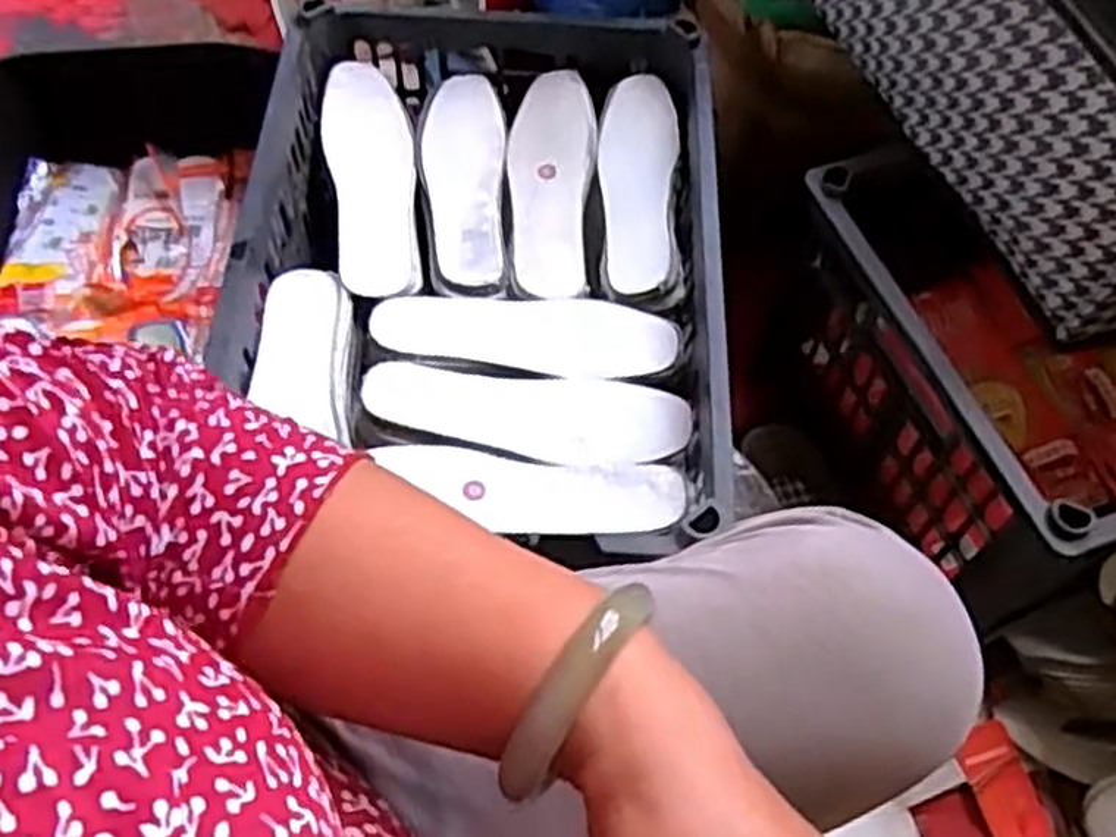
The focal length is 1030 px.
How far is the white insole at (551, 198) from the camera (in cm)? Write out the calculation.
Opposite edges: (551, 72), (551, 298)
Physical size ≈ 18.3 cm
Size in the image = 298 - 72 = 226 px
Depth = focal length · physical size / size in the image = 1030 · 18.3 / 226 = 83.4 cm
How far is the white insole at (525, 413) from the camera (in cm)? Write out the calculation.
Opposite edges: (361, 401), (692, 432)
Physical size ≈ 23.3 cm
Size in the image = √((692 - 361)² + (432 - 401)²) = 332 px
Depth = focal length · physical size / size in the image = 1030 · 23.3 / 332 = 72.3 cm
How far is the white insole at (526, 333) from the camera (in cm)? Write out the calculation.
Opposite edges: (370, 335), (681, 341)
Physical size ≈ 22.8 cm
Size in the image = √((681 - 370)² + (341 - 335)²) = 311 px
Depth = focal length · physical size / size in the image = 1030 · 22.8 / 311 = 75.5 cm
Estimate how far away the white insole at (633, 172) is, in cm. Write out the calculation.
Opposite edges: (639, 74), (639, 297)
Physical size ≈ 17.8 cm
Size in the image = 297 - 74 = 223 px
Depth = focal length · physical size / size in the image = 1030 · 17.8 / 223 = 82.2 cm
